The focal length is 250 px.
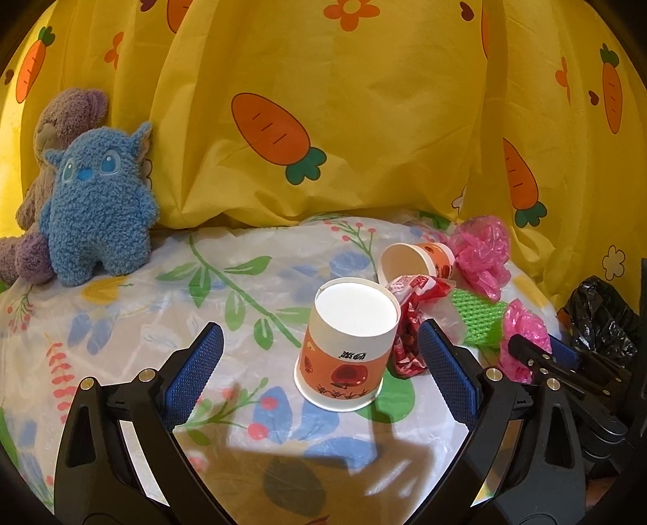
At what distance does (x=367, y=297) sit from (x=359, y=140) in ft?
0.794

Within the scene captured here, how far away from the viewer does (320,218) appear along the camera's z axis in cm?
37.6

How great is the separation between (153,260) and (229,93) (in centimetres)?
24.0

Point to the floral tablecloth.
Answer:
[162,323]

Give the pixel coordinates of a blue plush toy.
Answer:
[97, 206]

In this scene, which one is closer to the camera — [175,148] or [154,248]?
[175,148]

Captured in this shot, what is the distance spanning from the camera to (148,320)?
19.4cm

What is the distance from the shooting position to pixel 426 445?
125mm

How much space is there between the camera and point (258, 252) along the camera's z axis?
0.286 metres

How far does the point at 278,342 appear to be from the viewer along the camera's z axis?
0.203m

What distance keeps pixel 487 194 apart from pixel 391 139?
0.243m

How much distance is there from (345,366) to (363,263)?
0.588 feet

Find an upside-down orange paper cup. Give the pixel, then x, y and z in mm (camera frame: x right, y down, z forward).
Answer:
[348, 343], at (15, 46, 125)

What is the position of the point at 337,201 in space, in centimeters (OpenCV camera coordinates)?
(2.6, -8.5, 36.5)

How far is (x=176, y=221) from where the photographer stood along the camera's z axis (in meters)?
0.280

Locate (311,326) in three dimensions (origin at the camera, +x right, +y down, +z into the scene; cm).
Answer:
(-0.5, 4.1, 14.2)

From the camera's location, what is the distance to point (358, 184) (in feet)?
1.132

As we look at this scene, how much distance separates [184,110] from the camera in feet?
0.651

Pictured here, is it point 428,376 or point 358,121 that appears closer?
point 428,376
